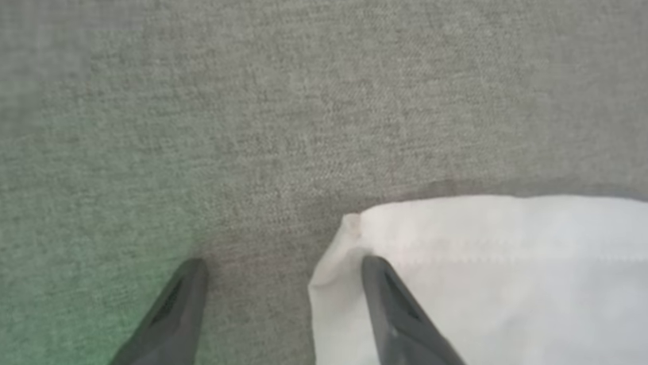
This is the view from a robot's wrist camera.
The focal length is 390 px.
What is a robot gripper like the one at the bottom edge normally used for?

It is used to grasp and move objects.

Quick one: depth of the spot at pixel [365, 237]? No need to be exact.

About 118 mm

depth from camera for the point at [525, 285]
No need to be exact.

About 121 mm

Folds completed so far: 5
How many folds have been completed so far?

5 folds

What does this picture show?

Two dark gripper fingers are over a grey woven surface, with a piece of white fabric at the lower right.

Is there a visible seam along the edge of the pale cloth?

Yes, there is.

